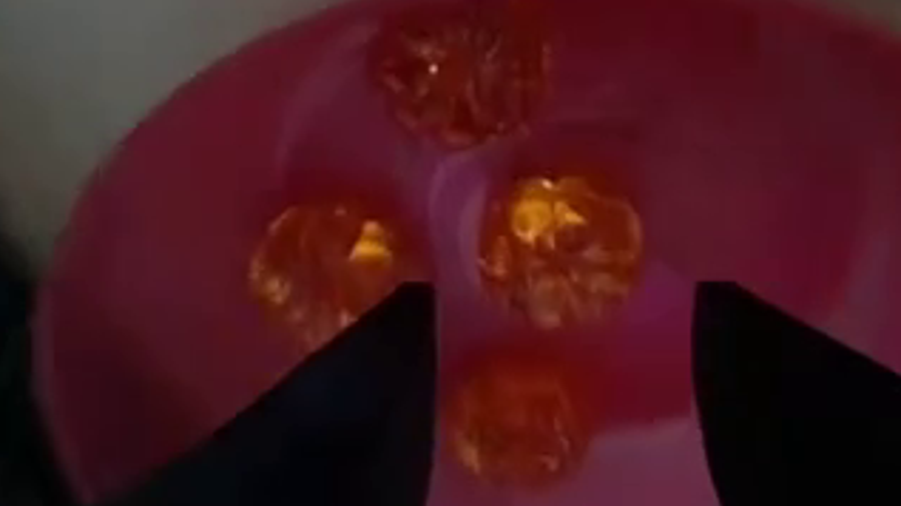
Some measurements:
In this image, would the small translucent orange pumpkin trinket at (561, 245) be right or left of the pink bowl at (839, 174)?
left

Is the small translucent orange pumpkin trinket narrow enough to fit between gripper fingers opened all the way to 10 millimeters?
no

